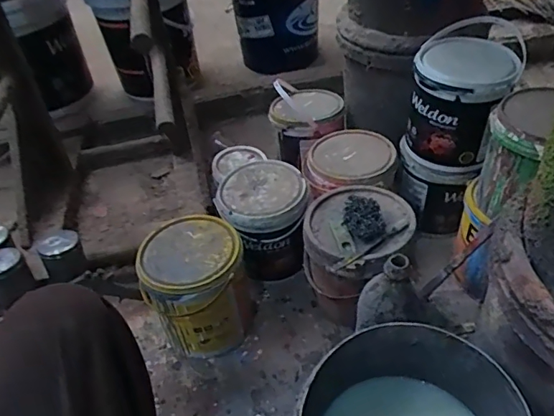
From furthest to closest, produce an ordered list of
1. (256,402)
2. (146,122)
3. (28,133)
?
(146,122), (28,133), (256,402)

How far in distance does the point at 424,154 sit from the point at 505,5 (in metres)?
1.27

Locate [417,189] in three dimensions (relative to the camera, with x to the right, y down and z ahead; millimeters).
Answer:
(294, -38, 1005)

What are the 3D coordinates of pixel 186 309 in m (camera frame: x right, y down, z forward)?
(-0.148, 0.166, 0.785)

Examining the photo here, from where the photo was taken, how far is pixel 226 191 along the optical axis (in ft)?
3.11

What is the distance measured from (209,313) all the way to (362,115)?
0.65 m

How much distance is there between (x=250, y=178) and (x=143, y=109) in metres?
0.66

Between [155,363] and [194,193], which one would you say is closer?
[155,363]

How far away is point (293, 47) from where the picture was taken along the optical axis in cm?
167.8

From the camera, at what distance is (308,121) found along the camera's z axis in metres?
1.08

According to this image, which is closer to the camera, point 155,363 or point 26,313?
point 26,313

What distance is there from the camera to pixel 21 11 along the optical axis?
1.17 m

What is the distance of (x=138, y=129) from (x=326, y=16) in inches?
40.26

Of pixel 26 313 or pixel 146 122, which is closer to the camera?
pixel 26 313

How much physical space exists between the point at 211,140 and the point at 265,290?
501 mm

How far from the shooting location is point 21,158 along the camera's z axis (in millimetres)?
1301

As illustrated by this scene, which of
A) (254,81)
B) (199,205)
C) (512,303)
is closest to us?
(512,303)

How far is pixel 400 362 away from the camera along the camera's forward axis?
66.0 centimetres

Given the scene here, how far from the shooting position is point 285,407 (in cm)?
81.7

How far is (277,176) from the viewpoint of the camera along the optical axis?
0.97 meters

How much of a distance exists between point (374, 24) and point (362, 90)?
0.18 metres

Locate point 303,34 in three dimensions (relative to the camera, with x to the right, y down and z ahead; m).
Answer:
(0.089, -0.589, 1.631)

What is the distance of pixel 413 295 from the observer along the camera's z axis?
645mm
